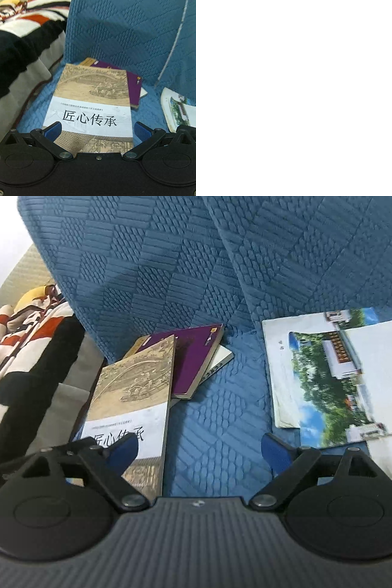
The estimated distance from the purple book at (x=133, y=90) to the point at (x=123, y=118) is 11.8 centimetres.
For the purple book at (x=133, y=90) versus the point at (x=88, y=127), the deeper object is the purple book at (x=133, y=90).
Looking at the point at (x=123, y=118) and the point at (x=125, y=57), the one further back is the point at (x=125, y=57).
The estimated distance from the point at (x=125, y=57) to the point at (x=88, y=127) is 27.2 centimetres.
